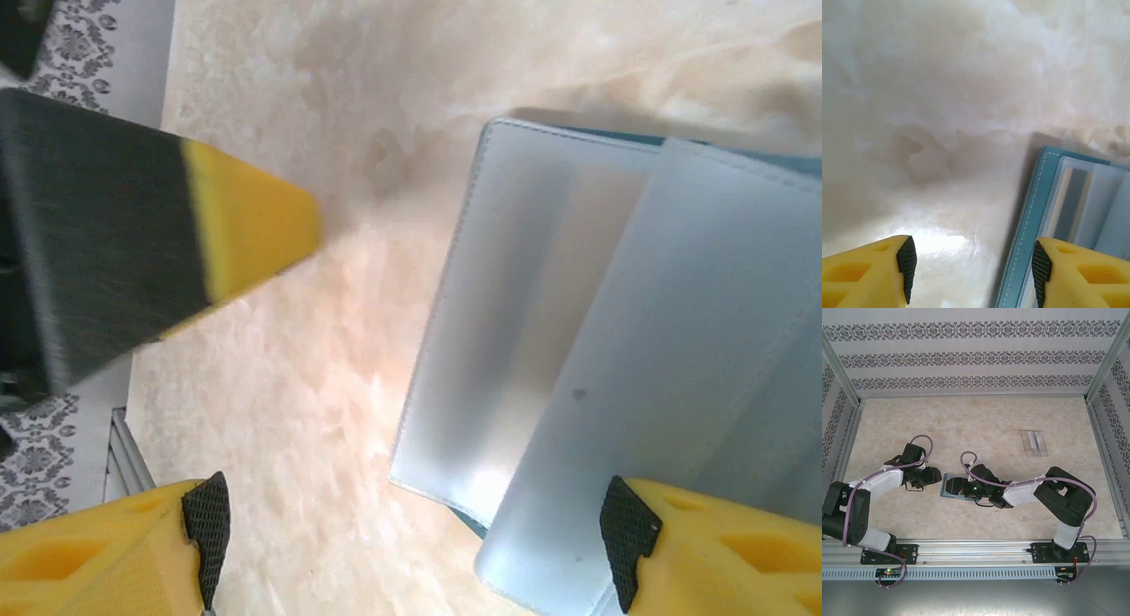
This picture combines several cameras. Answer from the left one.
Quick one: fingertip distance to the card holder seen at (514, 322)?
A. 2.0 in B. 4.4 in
A
